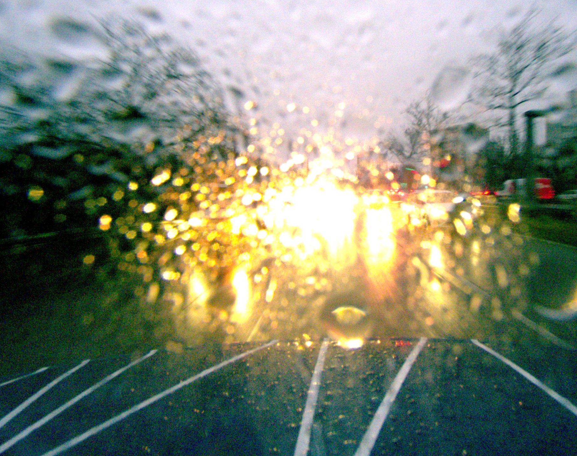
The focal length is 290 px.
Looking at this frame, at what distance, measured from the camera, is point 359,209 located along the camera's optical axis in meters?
23.2

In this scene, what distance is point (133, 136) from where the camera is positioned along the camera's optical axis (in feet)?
54.4

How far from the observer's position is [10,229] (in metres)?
7.51

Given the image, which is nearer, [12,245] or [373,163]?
[12,245]

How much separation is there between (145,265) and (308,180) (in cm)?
6227

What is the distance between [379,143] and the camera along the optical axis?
36406 millimetres

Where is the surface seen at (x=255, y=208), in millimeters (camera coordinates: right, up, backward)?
(-983, 683, -9676)

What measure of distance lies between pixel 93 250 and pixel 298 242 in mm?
5593

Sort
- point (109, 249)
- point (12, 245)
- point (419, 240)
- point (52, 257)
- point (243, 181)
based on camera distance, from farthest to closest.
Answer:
point (243, 181) > point (419, 240) > point (109, 249) > point (12, 245) > point (52, 257)

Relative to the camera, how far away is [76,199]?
1449 cm

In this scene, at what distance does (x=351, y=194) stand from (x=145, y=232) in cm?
4494

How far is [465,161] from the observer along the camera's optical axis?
23259mm

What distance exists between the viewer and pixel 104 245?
28.8 feet

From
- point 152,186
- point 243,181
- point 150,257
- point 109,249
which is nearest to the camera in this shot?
point 109,249

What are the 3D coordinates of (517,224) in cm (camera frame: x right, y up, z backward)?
(939, 11, -1065)

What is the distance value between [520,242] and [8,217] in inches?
594

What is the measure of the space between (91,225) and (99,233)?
109 centimetres

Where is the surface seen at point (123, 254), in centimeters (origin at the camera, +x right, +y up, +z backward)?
(-438, -64, -869)

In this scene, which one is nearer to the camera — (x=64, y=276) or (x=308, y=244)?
(x=64, y=276)

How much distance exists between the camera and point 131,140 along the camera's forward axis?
16810 millimetres

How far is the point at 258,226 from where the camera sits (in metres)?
10.2

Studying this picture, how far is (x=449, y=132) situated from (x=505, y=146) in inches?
1357

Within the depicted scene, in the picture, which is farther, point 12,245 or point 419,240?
point 419,240
